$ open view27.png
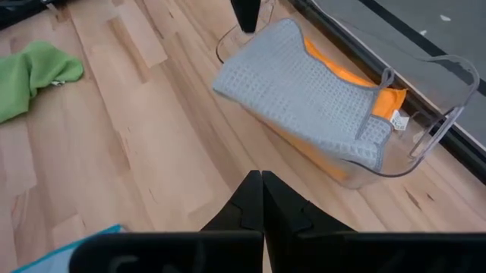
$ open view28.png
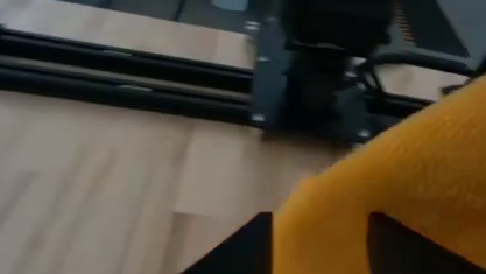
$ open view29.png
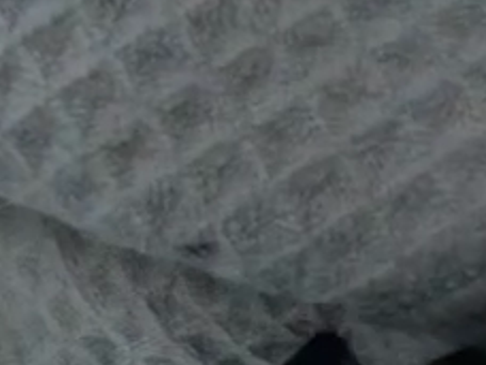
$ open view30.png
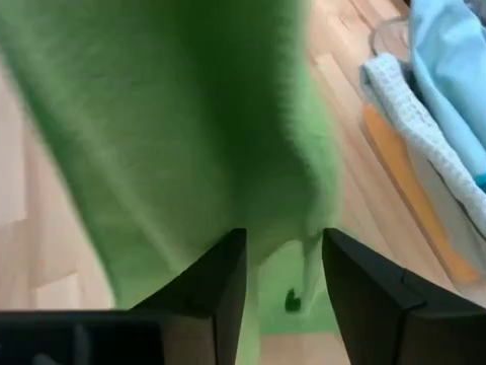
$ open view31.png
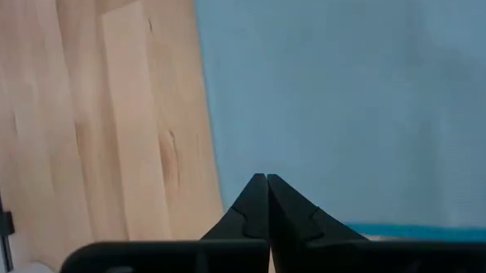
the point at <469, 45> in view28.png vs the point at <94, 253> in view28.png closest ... the point at <94, 253> in view28.png
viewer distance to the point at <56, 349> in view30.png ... 37 mm
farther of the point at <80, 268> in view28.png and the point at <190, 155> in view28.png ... the point at <190, 155> in view28.png
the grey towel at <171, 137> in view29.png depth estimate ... 92 mm
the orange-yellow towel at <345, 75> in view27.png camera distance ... 373 mm
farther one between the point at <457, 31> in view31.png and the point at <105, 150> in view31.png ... the point at <105, 150> in view31.png
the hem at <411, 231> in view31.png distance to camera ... 130 mm
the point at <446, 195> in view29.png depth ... 88 mm
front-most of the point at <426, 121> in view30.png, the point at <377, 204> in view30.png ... the point at <426, 121> in view30.png
